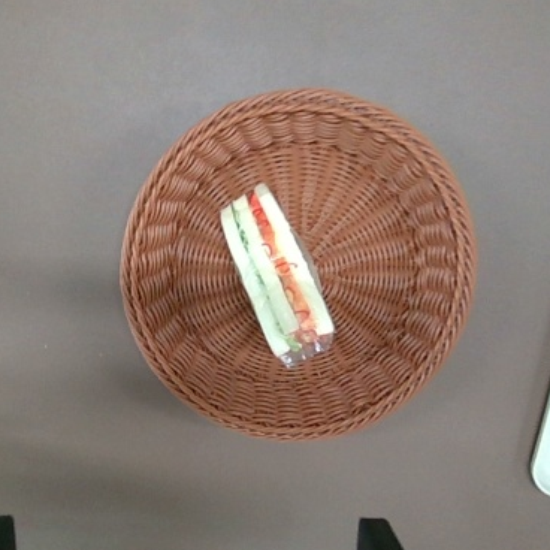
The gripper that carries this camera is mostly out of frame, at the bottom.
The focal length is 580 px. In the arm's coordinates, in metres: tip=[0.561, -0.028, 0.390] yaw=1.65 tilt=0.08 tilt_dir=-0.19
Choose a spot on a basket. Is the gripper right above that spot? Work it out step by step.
Basket: pixel (381, 199)
Going straight down, the gripper lands at: (226, 298)
Offset right in the picture: about 0.136 m
Offset up in the picture: about 0.086 m
Picture right, in the arm's axes = (cos(yaw), sin(yaw)) = (cos(1.65), sin(1.65)) = (-0.079, 0.997)
Picture up, in the arm's axes = (-sin(yaw), cos(yaw)) = (-0.997, -0.079)
Move = offset right * picture right + offset up * picture up = 0.136 * (-0.079, 0.997) + 0.086 * (-0.997, -0.079) = (-0.096, 0.129) m
Target = tip + move = (0.561, -0.028) + (-0.096, 0.129) = (0.465, 0.101) m
Length of the move = sqrt((-0.096)^2 + 0.129^2) = 0.161 m
Lined up (within 0.02 m)? 0.161 >= 0.02, so no
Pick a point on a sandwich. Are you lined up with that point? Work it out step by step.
Sandwich: pixel (275, 272)
Going straight down, the gripper lands at: (226, 298)
Offset right in the picture: about 0.040 m
Offset up in the picture: about 0.033 m
Picture right, in the arm's axes = (cos(yaw), sin(yaw)) = (cos(1.65), sin(1.65)) = (-0.079, 0.997)
Picture up, in the arm's axes = (-sin(yaw), cos(yaw)) = (-0.997, -0.079)
Move = offset right * picture right + offset up * picture up = 0.040 * (-0.079, 0.997) + 0.033 * (-0.997, -0.079) = (-0.036, 0.037) m
Target = tip + move = (0.561, -0.028) + (-0.036, 0.037) = (0.525, 0.009) m
Length of the move = sqrt((-0.036)^2 + 0.037^2) = 0.052 m
Lined up (within 0.02 m)? 0.052 >= 0.02, so no
